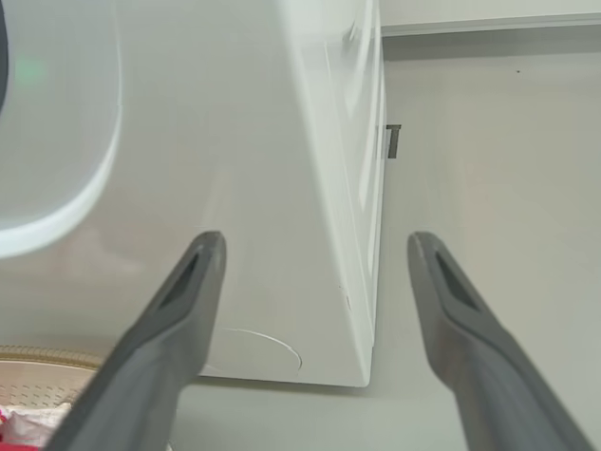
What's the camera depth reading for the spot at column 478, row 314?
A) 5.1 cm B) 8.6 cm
B

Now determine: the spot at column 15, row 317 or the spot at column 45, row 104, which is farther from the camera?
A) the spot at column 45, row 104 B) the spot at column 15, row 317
B

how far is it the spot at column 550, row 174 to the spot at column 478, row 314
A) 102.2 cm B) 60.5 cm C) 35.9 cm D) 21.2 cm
B

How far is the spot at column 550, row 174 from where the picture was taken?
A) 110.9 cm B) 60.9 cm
B

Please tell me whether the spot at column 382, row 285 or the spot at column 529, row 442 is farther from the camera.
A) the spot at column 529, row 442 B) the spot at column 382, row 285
B

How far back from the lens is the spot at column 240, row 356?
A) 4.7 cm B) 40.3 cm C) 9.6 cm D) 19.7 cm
B

